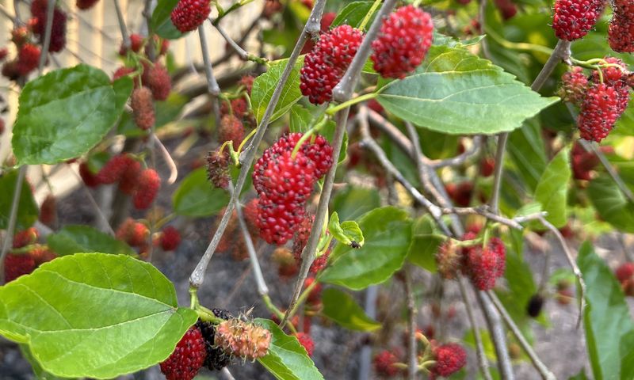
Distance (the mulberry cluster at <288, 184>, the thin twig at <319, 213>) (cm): 1.7
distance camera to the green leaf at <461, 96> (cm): 31.0
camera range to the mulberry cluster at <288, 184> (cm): 30.2
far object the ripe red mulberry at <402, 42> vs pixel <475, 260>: pixel <475, 260>
